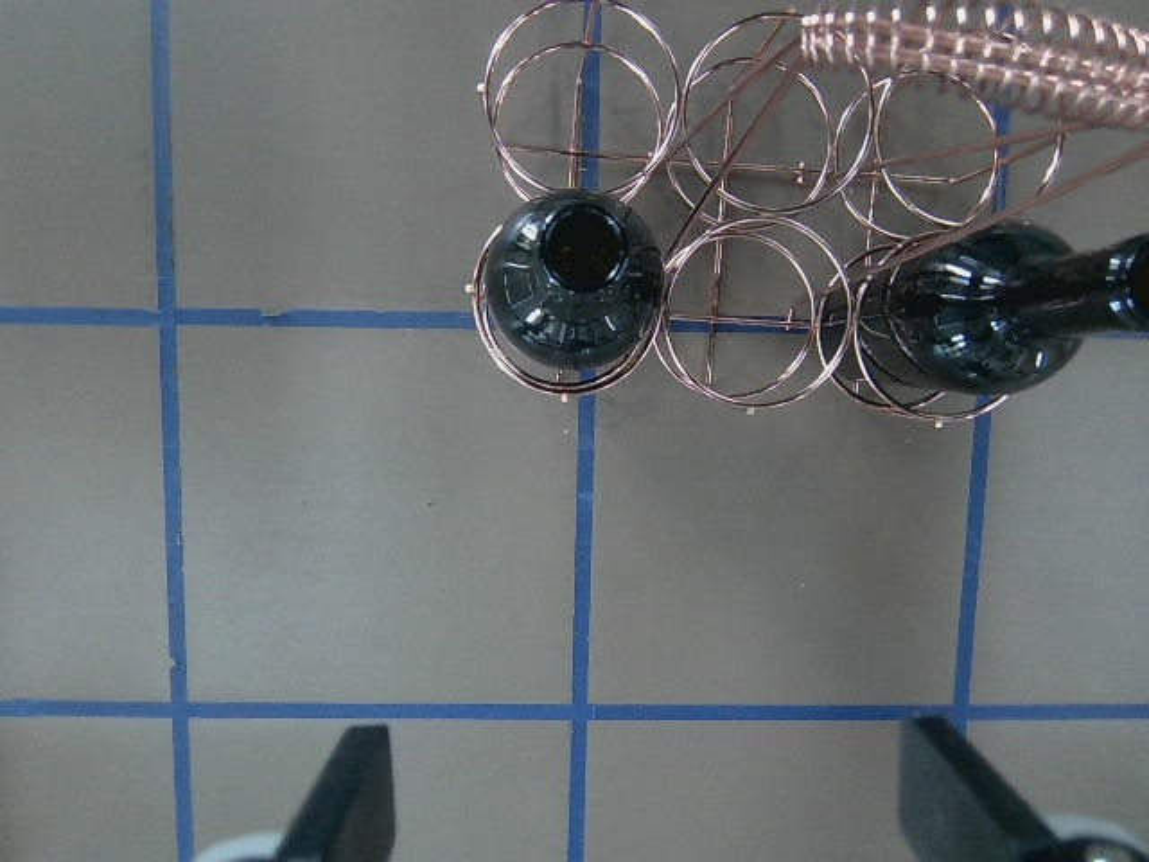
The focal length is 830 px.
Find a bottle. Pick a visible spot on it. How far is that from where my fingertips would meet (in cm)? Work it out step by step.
Where the fingertips would meet: pixel (640, 737), depth ≈ 16.0 cm
Bottle: pixel (571, 273), depth ≈ 23.1 cm
Ahead = object depth - fingertip depth = 23.1 - 16.0 = 7.1 cm
Right of the fingertips ≈ -1.4 cm
Down from the fingertips ≈ -10.2 cm
Total distance = sqrt(ahead^2 + right^2 + down^2) = sqrt(7.1^2 + (-1.4)^2 + (-10.2)^2) = 12.5 cm
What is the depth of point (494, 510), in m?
0.498
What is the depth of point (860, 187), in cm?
48.1
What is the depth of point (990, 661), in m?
0.517
